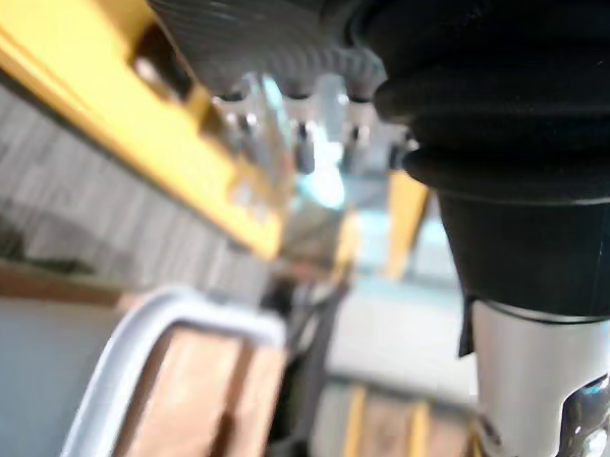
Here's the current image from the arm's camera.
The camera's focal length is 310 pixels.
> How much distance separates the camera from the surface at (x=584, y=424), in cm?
8.4 cm.
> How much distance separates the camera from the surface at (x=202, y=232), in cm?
113.1 cm.
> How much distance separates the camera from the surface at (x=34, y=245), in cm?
60.8 cm.
